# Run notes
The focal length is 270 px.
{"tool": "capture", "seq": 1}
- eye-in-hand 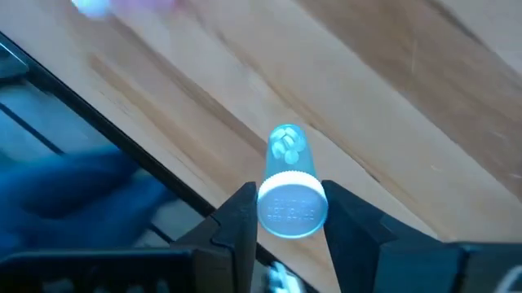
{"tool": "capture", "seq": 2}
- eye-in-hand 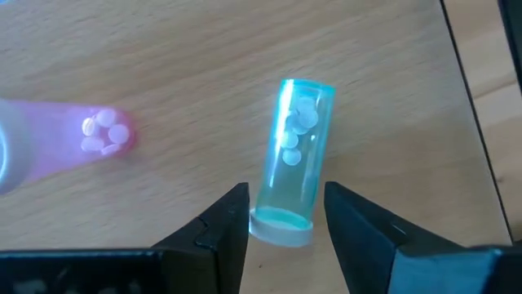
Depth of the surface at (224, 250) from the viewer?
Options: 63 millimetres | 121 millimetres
63 millimetres
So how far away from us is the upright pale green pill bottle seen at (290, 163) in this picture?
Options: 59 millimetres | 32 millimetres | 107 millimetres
107 millimetres
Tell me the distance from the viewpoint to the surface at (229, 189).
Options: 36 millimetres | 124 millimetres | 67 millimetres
124 millimetres
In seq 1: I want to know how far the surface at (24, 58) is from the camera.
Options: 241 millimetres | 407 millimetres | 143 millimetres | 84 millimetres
241 millimetres
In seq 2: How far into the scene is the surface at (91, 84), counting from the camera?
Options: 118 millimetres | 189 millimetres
118 millimetres
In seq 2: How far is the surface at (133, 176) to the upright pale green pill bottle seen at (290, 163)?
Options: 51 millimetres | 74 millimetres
74 millimetres
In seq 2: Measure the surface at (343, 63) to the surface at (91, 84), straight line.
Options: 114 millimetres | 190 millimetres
114 millimetres
